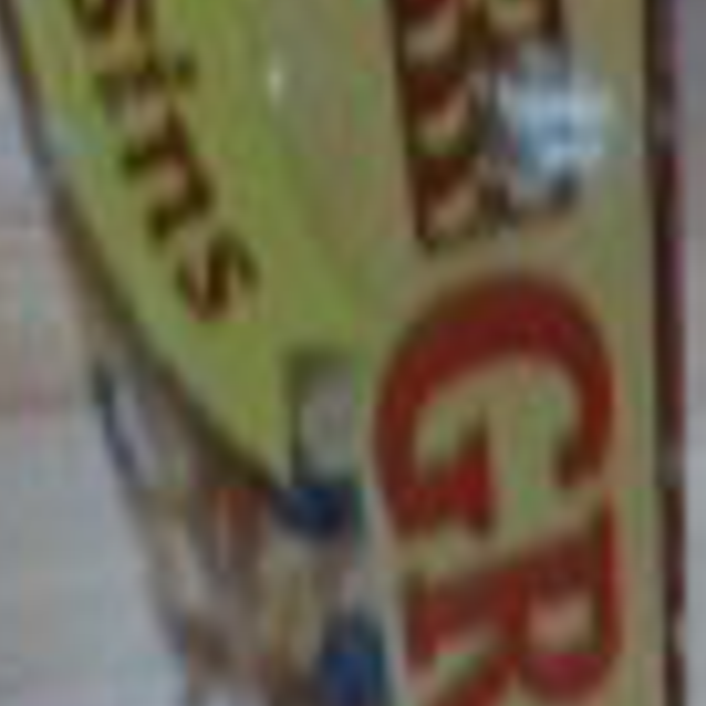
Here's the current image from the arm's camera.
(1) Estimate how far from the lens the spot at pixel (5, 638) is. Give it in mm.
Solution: Roughly 263 mm.
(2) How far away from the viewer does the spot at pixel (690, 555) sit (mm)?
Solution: Roughly 256 mm.
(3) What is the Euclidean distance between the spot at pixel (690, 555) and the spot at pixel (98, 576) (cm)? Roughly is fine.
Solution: Roughly 12 cm.
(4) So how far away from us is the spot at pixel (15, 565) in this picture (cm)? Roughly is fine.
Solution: Roughly 25 cm.
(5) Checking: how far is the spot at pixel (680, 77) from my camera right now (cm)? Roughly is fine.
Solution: Roughly 21 cm.
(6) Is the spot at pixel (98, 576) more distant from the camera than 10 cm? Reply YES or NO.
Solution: YES.
